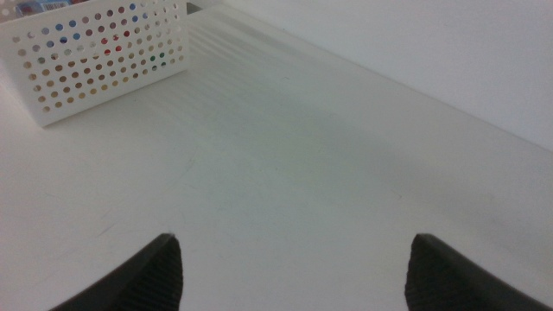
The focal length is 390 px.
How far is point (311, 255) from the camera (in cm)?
39.7
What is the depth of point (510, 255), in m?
0.400
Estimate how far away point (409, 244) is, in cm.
40.7
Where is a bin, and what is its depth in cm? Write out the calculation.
Position in the image: (96, 60)
Opposite edges: (12, 78), (186, 27)
Size in pixels = √((186 - 12)² + (78 - 27)²) = 181 px
Actual size ≈ 24.5 cm
Distance from the camera = focal length × actual size / size in pixels = 390 × 24.5 / 181 = 52.8 cm
